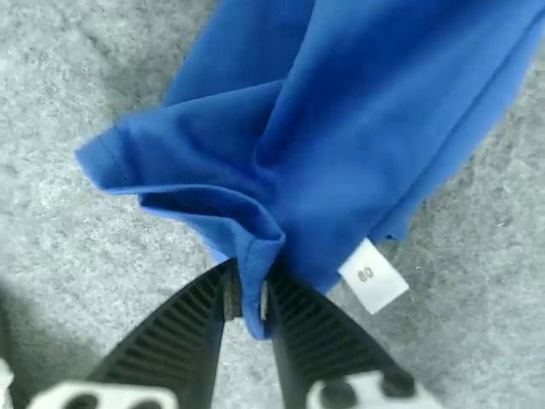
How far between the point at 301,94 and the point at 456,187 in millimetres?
96

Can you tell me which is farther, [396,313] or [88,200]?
[396,313]

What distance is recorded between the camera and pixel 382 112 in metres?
0.149

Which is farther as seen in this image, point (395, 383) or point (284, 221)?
point (284, 221)

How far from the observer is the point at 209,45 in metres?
0.153

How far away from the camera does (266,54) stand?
153 mm

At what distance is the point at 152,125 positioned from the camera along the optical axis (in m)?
0.148

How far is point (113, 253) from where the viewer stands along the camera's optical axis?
0.202 m

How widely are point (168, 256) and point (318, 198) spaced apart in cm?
9.4

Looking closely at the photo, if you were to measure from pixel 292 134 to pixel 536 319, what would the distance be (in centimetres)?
18.4

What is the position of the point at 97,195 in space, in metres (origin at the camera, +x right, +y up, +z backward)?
(-0.085, 0.005, -0.190)

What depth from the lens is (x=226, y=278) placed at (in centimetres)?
12.3

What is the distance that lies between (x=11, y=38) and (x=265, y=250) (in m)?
0.142

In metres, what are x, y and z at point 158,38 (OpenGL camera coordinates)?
(-0.047, 0.070, -0.163)

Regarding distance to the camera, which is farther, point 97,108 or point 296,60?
point 97,108

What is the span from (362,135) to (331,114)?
0.014 metres

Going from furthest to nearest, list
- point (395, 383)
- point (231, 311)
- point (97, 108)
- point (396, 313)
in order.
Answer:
point (396, 313) → point (97, 108) → point (231, 311) → point (395, 383)

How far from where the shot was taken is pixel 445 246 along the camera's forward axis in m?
0.202

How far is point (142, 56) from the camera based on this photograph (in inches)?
6.50

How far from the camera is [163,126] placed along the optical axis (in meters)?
0.148

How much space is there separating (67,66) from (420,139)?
151mm

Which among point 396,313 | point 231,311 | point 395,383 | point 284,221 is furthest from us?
point 396,313

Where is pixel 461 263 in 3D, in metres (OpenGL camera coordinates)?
(0.102, -0.031, -0.206)
